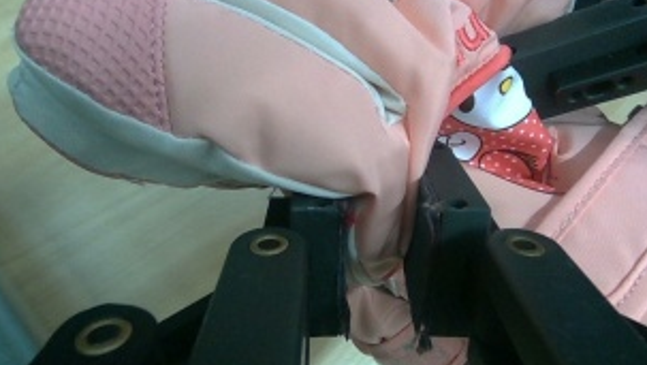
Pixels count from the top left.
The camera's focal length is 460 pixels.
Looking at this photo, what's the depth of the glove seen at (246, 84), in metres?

The glove seen at (246, 84) sits about 0.071 m away.

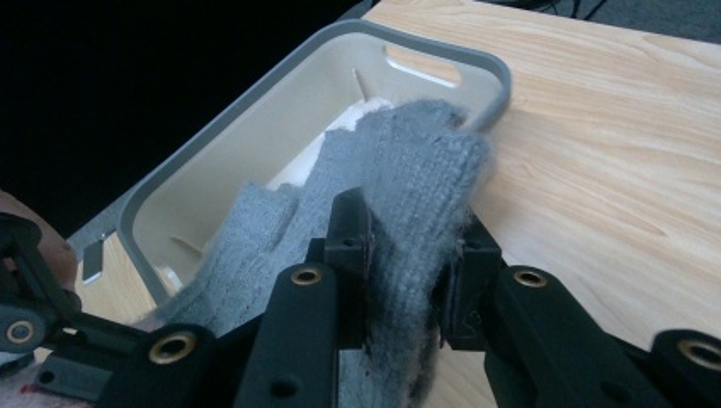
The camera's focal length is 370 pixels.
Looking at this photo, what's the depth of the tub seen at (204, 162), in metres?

The tub seen at (204, 162) sits about 0.314 m away.

